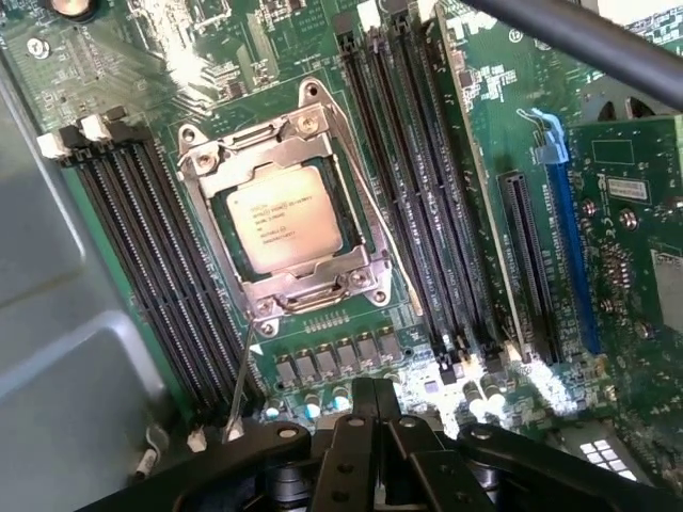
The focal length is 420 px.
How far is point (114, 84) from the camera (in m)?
0.18
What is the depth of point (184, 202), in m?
0.19
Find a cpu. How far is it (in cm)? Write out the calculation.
Pixel: (283, 219)
Endpoints: (237, 233), (330, 202)
Span in pixels = √((330 - 237)² + (233 - 202)²) = 98 px
True span ≈ 4.3 cm
Distance from the camera = focal length · true span / span in pixels = 420 · 4.3 / 98 = 18.4 cm
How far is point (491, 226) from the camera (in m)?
0.15
